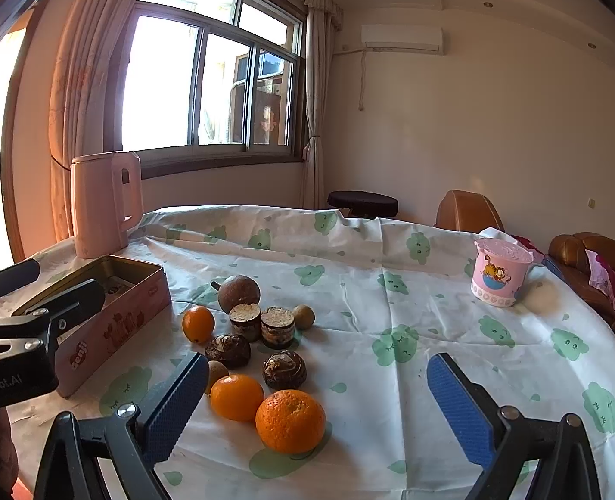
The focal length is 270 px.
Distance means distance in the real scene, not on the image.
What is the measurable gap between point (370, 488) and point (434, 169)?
2514mm

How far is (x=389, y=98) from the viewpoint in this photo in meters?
2.160

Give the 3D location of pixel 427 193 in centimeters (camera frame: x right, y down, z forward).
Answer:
(110.4, -54.9, 225.7)

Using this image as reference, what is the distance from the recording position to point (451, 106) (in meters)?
1.910

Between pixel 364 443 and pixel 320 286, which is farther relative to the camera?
pixel 320 286

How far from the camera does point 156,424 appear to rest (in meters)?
0.057

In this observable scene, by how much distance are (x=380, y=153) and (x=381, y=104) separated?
509 millimetres

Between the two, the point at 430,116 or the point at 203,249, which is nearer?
the point at 203,249

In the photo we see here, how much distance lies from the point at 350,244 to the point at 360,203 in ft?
5.538

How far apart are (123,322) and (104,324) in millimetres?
27

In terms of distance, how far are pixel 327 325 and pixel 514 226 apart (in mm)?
2513

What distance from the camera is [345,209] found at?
7.637 feet

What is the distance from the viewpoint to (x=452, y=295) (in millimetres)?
350

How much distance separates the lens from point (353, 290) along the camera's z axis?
0.348 metres

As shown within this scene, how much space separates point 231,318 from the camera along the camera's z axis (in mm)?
243

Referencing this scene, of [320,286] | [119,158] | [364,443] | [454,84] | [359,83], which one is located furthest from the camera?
[359,83]

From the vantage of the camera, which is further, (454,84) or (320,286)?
(454,84)

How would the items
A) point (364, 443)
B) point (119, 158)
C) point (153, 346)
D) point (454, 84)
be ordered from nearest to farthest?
point (364, 443) → point (153, 346) → point (119, 158) → point (454, 84)

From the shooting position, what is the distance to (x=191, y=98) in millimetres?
1333

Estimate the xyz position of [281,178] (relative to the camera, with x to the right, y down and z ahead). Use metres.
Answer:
(-0.228, -0.619, 2.208)

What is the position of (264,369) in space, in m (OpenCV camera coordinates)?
(-0.035, 0.096, 0.196)

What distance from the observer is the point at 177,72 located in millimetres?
1191

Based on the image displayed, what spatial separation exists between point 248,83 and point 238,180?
79.2 centimetres
